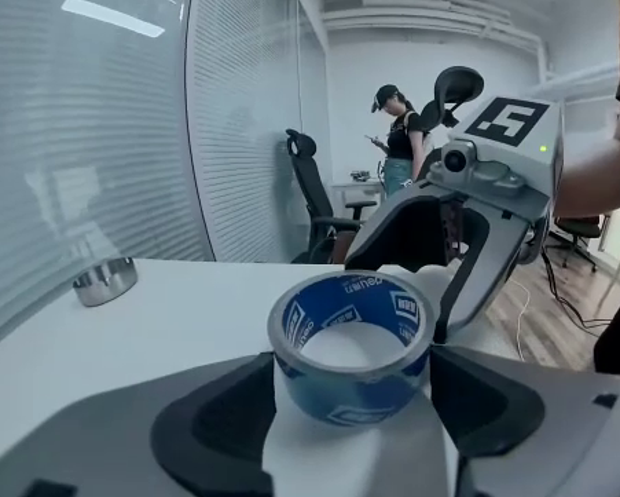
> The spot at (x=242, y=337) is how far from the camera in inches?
Close to 7 in.
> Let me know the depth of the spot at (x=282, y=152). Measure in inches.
The camera is 47 in from the spot at (x=282, y=152).
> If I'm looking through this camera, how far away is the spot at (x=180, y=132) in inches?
The depth is 21 in.
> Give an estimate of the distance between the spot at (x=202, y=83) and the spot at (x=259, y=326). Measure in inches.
Just about 31 in.
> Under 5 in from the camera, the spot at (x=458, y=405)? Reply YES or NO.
YES
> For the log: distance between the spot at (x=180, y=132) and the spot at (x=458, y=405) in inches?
Around 30 in.
